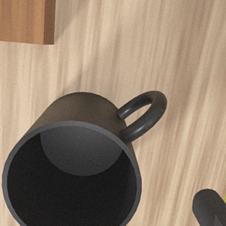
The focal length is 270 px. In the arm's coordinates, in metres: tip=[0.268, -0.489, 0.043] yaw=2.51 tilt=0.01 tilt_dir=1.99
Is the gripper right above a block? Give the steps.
Block: at (19, 21)
Where the gripper would land: (93, 129)
Gap right in the image ≈ -0.048 m
Gap up in the image ≈ 0.091 m
Image right, in the arm's axes = (cos(yaw), sin(yaw)) = (cos(2.51), sin(2.51)) = (-0.807, 0.590)
Image up, in the arm's axes = (-sin(yaw), cos(yaw)) = (-0.590, -0.807)
Move = gap right × image right + gap up × image up = -0.048 × (-0.807, 0.590) + 0.091 × (-0.590, -0.807) = (-0.015, -0.102) m
Target = tip + move = (0.268, -0.489) + (-0.015, -0.102) = (0.253, -0.591) m
Length of the move = √((-0.015)² + (-0.102)²) = 0.103 m
Lined up (within 0.02 m)? 0.103 ≥ 0.02, so no
